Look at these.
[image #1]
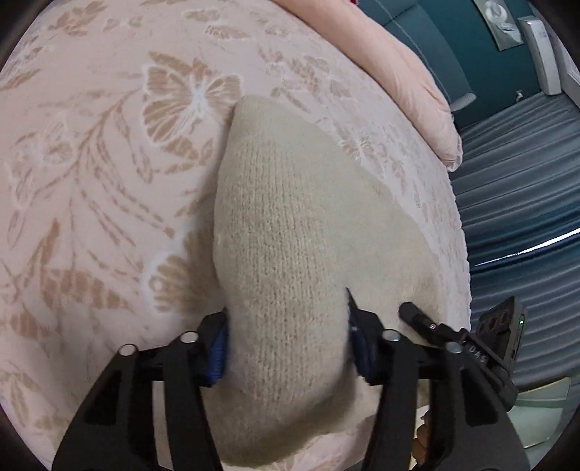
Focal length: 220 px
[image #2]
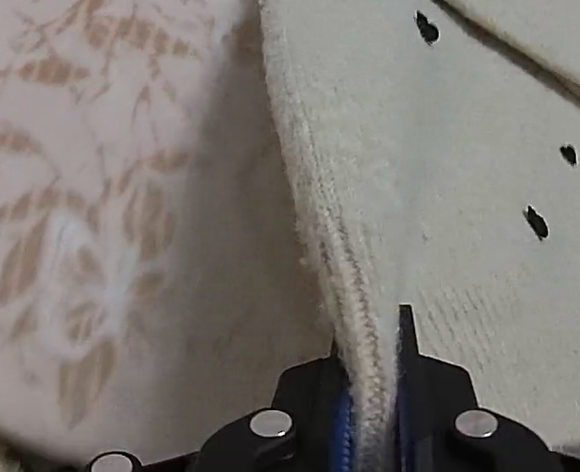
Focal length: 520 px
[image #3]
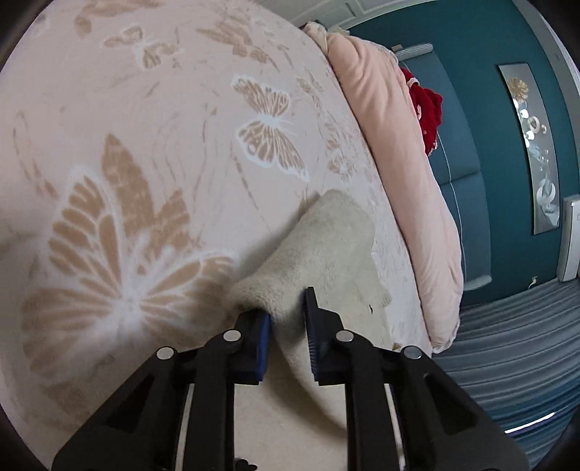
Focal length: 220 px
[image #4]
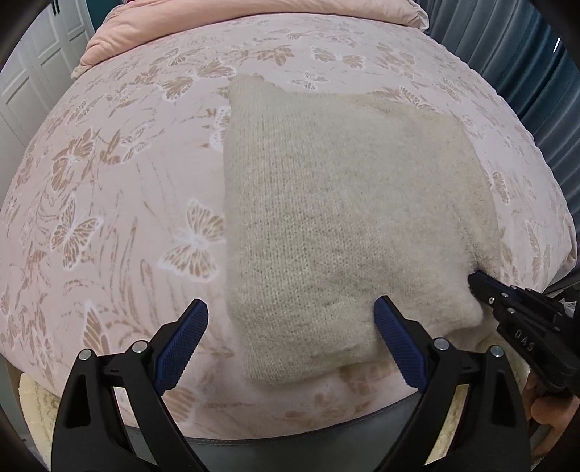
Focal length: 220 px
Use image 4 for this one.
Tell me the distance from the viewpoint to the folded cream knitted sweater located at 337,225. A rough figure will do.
5 inches
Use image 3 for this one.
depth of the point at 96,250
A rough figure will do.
3 inches
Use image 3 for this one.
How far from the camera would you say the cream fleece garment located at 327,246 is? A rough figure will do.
7 inches
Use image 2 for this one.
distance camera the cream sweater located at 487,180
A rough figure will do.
10 inches
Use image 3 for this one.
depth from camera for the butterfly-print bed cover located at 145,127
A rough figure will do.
4 inches
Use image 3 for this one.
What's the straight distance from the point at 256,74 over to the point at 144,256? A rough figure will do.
9 inches
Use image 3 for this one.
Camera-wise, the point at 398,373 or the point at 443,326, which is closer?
the point at 398,373
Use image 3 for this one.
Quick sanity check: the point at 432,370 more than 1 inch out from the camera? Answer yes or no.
yes
